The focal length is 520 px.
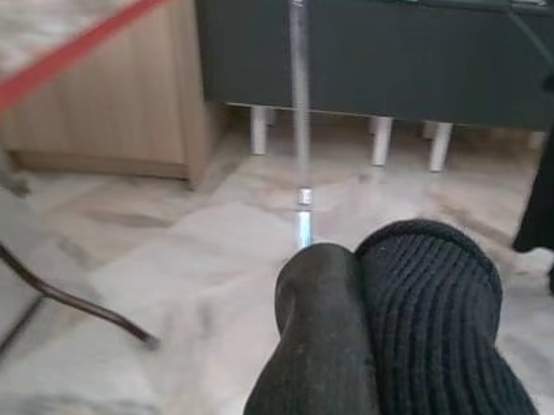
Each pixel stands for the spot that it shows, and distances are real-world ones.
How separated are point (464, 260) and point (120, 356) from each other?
1.048 m

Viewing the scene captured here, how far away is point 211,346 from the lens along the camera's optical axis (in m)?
1.057

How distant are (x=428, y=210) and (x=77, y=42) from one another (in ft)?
4.038

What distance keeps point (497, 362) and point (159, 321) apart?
3.610 feet

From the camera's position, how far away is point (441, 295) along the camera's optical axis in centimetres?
7.1

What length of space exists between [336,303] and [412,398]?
0.054 ft

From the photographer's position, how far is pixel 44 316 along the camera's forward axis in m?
1.121

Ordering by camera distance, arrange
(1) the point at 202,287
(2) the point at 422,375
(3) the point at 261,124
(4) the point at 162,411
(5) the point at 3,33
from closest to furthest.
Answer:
(2) the point at 422,375, (5) the point at 3,33, (4) the point at 162,411, (1) the point at 202,287, (3) the point at 261,124

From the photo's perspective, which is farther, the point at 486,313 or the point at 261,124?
the point at 261,124

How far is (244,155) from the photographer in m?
1.720

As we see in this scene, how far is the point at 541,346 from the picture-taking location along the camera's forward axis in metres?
1.068

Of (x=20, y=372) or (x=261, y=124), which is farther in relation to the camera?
(x=261, y=124)

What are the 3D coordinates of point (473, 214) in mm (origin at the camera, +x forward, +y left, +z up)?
(1498, -579, -21)

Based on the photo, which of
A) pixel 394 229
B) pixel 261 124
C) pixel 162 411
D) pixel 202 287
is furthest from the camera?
pixel 261 124

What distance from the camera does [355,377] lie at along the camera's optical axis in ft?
0.217

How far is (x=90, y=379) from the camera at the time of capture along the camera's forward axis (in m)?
0.990

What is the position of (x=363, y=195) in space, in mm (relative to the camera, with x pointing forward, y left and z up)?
(1562, -259, 36)

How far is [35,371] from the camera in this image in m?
1.007

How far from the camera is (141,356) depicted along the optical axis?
103.4 cm

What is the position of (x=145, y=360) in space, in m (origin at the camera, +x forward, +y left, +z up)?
(1.028, 0.256, -0.301)

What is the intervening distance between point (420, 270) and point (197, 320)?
1081 millimetres

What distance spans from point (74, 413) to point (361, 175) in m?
1.066

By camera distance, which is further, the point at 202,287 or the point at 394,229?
the point at 202,287
